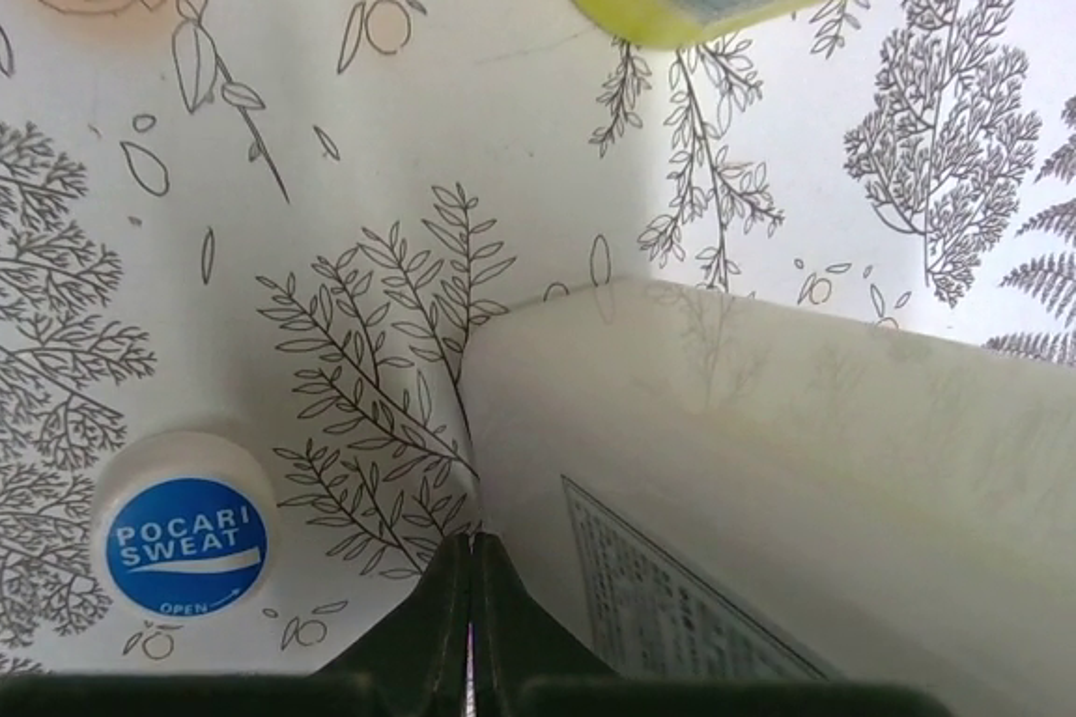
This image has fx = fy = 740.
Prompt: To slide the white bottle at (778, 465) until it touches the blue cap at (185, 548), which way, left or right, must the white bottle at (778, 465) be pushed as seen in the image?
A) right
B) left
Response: B

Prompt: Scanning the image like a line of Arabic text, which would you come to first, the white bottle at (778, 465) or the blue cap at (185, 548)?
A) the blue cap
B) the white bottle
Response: B

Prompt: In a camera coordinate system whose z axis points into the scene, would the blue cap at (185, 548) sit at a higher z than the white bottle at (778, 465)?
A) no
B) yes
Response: B

